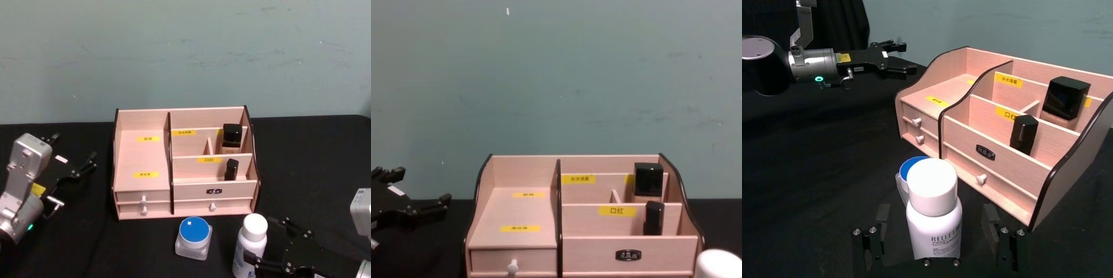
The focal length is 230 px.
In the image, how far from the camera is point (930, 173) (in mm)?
158

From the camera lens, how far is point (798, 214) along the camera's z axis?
0.32 metres

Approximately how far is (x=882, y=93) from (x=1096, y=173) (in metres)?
0.51

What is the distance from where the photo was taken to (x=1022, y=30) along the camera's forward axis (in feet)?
1.65

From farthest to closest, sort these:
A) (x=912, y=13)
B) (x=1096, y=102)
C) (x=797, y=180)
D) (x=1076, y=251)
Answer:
(x=912, y=13) > (x=797, y=180) > (x=1096, y=102) > (x=1076, y=251)

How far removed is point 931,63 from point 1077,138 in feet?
0.90

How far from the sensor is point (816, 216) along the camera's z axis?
31.0cm

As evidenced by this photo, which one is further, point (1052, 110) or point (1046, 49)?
point (1046, 49)

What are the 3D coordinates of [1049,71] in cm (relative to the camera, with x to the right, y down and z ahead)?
(19.3, -10.6, 35.4)

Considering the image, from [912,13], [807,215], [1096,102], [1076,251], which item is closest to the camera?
[1076,251]

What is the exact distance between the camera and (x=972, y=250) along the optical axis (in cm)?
26.3

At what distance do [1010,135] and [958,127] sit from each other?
0.07m

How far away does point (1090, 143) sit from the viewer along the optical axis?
27.0 cm

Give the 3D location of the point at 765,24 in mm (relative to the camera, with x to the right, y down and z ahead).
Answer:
(-556, -396, 785)

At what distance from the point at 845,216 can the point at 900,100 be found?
8.26 inches

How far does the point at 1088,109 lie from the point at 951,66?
0.25m

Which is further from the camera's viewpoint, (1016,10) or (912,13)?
(912,13)

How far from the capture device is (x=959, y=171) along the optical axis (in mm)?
357

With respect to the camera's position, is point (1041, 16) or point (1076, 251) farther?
point (1041, 16)

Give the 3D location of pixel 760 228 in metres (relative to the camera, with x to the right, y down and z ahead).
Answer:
(-0.219, 0.119, 0.299)

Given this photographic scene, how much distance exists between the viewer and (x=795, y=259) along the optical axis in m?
0.26

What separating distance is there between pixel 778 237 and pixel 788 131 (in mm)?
276

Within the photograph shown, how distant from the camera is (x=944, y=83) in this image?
44.8cm
